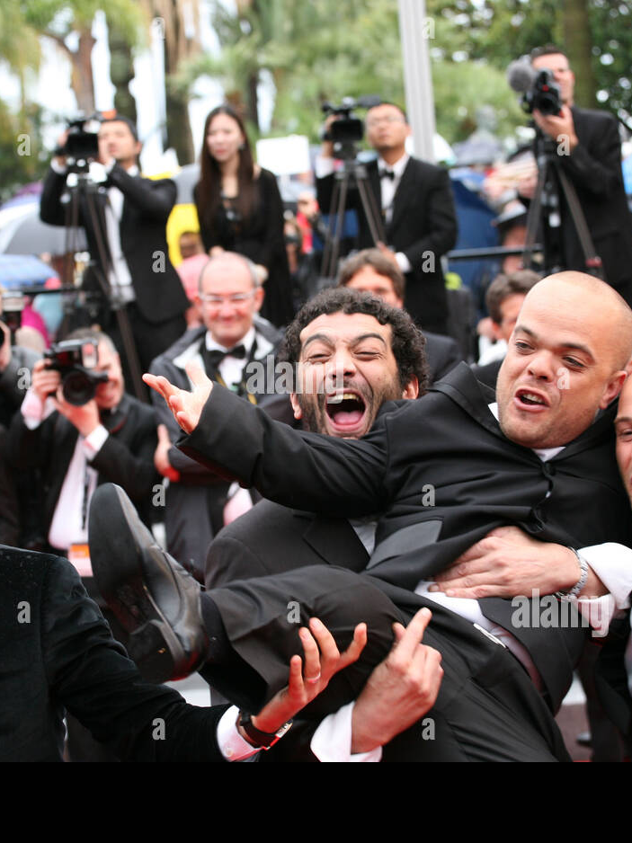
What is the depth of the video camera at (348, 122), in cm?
749.6
